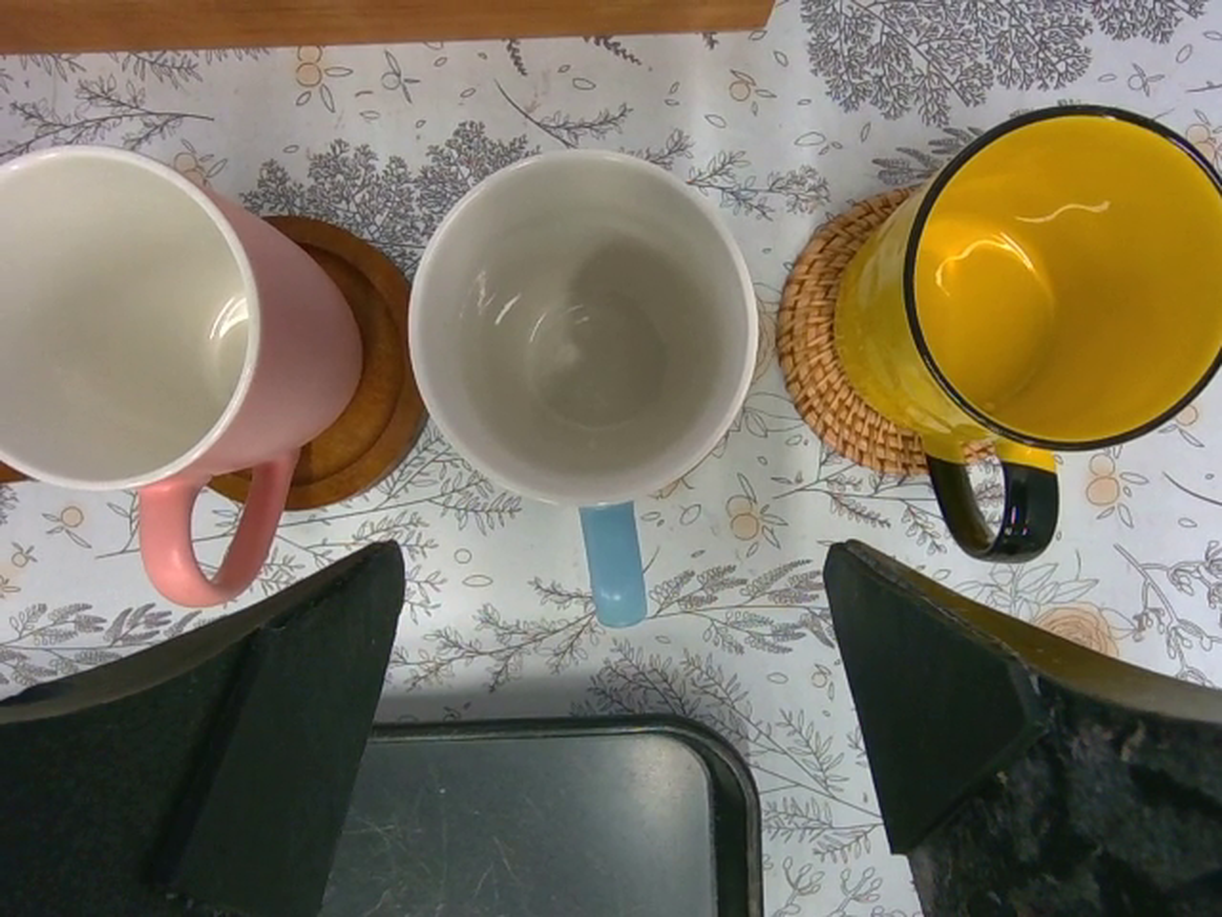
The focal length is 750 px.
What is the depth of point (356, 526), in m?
0.290
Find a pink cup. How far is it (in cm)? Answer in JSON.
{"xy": [180, 348], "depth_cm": 25.0}
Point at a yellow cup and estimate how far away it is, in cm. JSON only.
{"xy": [1033, 310], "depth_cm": 26.5}
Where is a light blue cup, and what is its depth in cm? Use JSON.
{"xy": [583, 329], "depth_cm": 27.5}
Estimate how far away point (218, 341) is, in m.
0.266
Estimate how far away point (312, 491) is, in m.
0.277
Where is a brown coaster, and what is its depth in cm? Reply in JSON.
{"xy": [833, 409], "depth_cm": 27.9}
